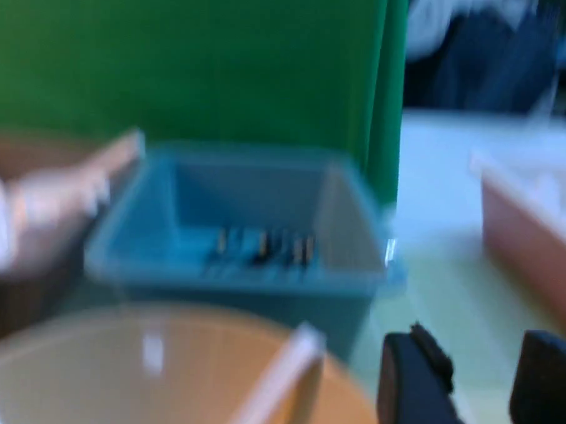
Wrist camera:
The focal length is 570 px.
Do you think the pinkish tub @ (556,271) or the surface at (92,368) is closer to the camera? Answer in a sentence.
Between the pinkish tub @ (556,271) and the surface at (92,368), the one more in the foreground is the surface at (92,368).
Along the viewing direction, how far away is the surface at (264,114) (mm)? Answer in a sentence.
From the viewpoint of this photo, the surface at (264,114) is 629 millimeters away.
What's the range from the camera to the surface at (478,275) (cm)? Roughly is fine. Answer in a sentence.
Looking through the camera, the surface at (478,275) is about 54 centimeters away.
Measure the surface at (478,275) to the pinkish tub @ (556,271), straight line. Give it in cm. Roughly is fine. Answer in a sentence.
The pinkish tub @ (556,271) lies at a distance from the surface at (478,275) of about 7 centimeters.
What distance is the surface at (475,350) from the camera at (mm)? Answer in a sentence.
The z-distance from the camera to the surface at (475,350) is 436 millimeters.
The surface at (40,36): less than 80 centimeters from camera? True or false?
true
